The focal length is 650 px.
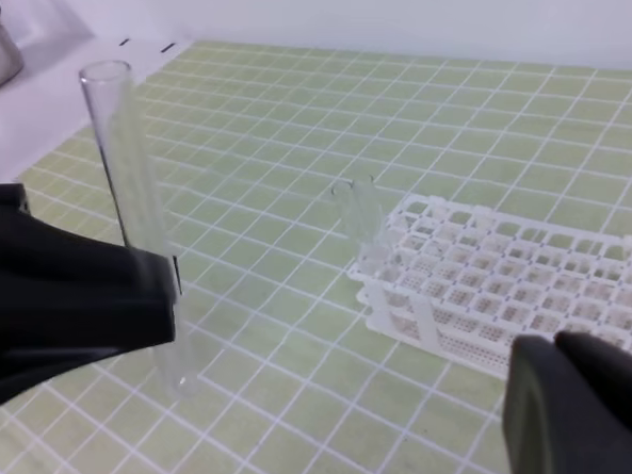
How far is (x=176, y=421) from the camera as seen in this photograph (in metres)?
0.53

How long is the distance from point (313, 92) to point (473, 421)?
566 mm

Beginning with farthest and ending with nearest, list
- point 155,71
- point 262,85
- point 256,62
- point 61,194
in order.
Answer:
point 155,71 > point 256,62 > point 262,85 > point 61,194

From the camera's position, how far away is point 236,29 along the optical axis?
111.0cm

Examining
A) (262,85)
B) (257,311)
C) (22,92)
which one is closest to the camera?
(257,311)

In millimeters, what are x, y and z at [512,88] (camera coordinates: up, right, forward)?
(172, 228, 764)

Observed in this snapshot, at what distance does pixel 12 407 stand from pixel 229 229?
0.27m

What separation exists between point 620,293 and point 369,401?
0.630 ft

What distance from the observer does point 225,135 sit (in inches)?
34.71

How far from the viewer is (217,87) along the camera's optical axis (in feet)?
3.30

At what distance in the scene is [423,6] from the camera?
84.4 centimetres

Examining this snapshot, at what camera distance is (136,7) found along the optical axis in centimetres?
125.3

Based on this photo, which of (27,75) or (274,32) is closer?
(274,32)

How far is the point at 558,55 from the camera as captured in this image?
30.62 inches

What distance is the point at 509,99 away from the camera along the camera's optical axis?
0.75 m

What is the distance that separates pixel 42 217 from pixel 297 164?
355mm

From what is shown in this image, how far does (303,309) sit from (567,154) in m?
0.30

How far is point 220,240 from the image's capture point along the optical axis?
0.70 metres

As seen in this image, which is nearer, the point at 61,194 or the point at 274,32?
the point at 61,194

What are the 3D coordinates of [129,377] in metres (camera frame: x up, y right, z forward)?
(-0.127, -0.169, 0.584)

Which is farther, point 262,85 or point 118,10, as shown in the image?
point 118,10

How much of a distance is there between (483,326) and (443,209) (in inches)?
4.53

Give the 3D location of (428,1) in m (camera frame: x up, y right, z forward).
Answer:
(0.298, 0.143, 0.835)
